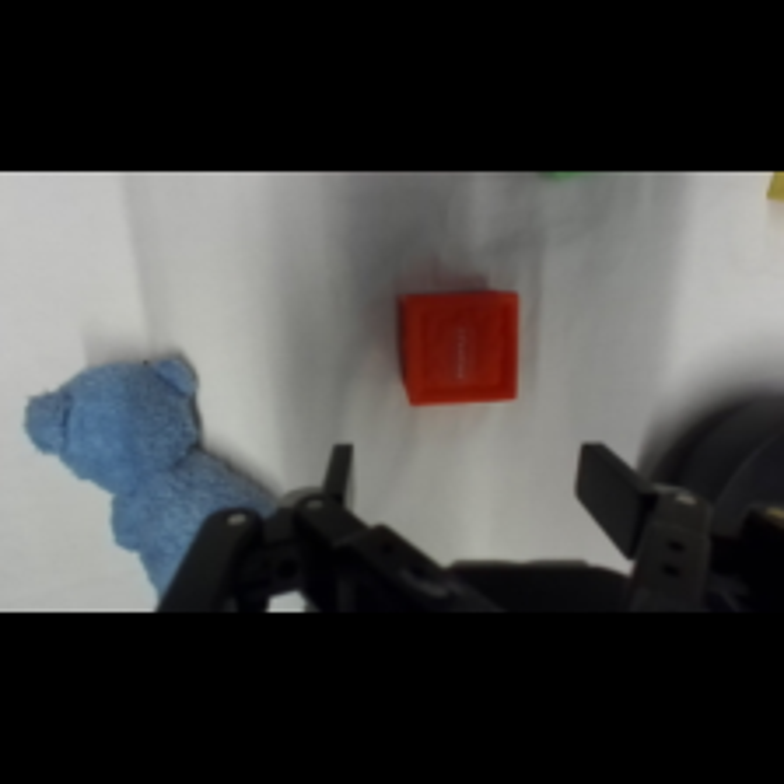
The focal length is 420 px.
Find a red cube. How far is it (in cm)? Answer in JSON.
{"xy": [460, 344], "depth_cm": 20.8}
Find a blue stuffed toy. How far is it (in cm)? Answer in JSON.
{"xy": [148, 442], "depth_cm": 22.6}
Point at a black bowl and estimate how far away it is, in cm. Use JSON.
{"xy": [736, 442], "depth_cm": 22.9}
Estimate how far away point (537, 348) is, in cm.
26.2
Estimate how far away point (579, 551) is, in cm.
29.8
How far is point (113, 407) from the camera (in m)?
0.218
